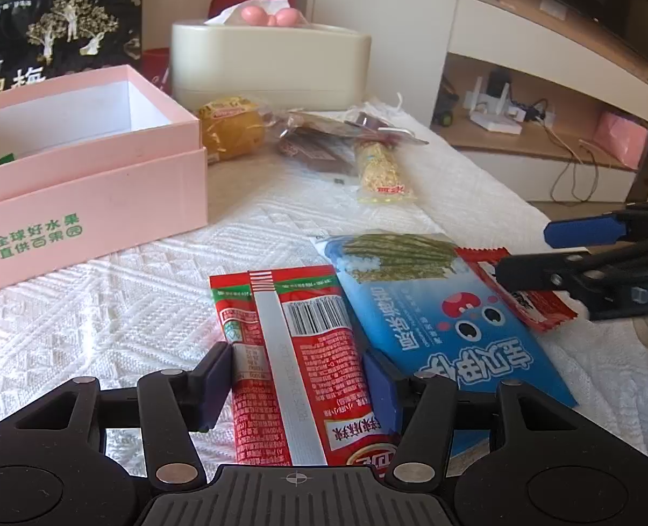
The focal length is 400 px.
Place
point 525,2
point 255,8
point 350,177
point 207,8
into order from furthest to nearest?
1. point 525,2
2. point 207,8
3. point 255,8
4. point 350,177

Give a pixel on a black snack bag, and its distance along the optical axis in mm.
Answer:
(41, 40), 287 mm

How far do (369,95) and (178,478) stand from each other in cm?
54.7

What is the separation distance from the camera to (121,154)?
6.98 inches

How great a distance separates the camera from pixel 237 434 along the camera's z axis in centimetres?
12.1

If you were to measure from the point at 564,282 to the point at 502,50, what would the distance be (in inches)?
51.62

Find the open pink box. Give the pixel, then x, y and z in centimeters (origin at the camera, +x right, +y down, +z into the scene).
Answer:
(41, 185), at (-13.5, -3.8, 15.7)

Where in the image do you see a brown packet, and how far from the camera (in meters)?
[321,147], 0.320 meters

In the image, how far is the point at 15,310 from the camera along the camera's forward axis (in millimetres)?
158

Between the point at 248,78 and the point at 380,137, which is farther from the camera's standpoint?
the point at 248,78

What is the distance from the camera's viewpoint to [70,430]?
0.208 ft

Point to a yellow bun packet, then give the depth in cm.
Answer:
(232,131), 29.2 cm

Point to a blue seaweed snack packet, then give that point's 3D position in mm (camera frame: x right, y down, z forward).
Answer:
(444, 324), at (54, 28, 173)

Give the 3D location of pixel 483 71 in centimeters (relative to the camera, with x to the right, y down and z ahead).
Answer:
(70.3, -82.3, 150.4)

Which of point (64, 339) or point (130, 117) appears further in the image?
point (130, 117)

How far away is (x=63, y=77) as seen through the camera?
0.27 meters

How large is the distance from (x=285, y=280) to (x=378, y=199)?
0.423ft

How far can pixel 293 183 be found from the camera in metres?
0.30

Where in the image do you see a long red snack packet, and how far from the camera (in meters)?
(294,362), 0.143 meters

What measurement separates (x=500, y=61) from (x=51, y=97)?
4.371ft

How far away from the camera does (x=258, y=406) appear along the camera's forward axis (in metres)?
0.13

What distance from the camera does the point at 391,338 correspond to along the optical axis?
0.16 meters

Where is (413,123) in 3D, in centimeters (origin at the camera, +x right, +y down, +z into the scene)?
(11.1, -16.9, 46.2)
